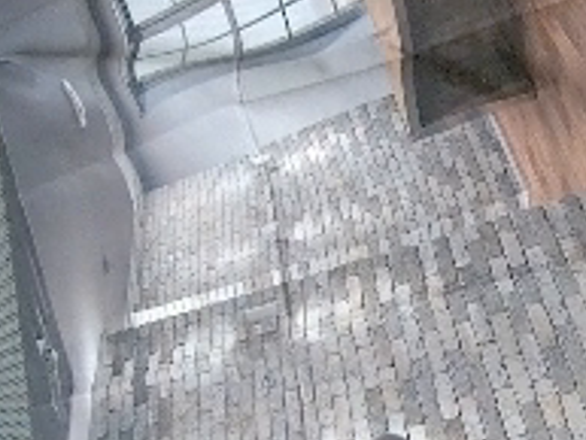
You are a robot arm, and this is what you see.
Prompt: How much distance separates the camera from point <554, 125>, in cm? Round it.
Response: 57 cm

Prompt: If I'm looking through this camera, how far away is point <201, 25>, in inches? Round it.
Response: 32 in

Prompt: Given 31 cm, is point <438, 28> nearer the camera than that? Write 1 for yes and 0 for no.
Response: 0

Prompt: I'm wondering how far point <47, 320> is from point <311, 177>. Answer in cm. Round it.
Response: 35 cm

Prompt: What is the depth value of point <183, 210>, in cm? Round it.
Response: 78 cm

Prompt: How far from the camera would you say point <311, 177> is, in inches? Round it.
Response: 28 in

